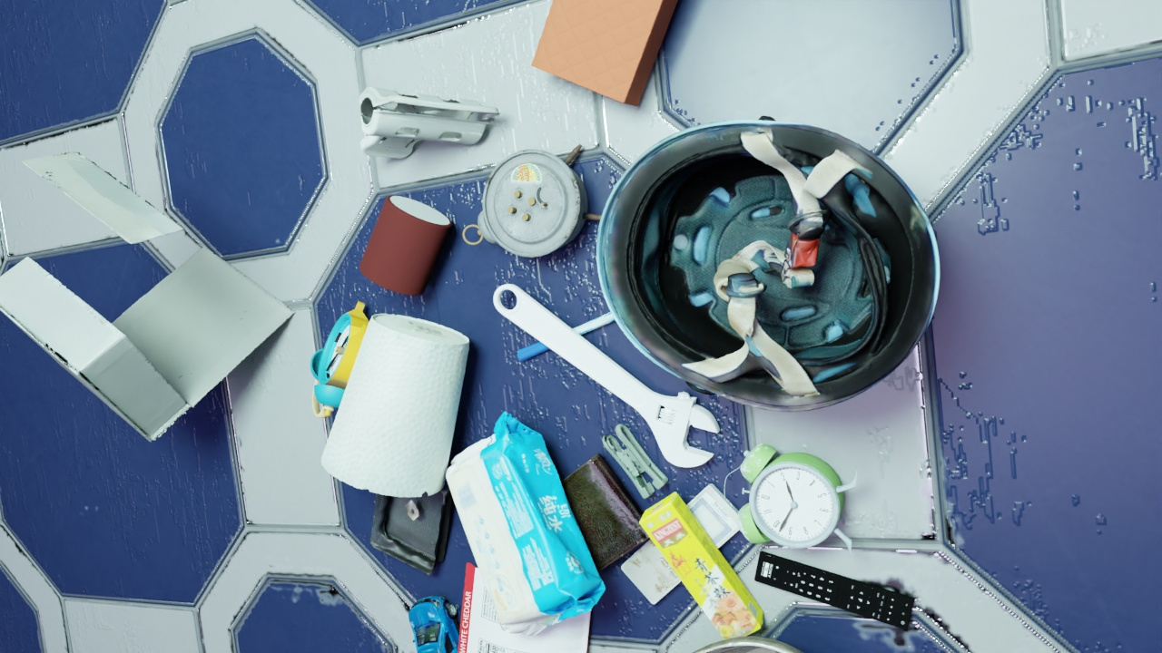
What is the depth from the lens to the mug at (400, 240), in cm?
89.4
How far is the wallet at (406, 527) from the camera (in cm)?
94.2
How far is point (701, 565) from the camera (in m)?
0.79
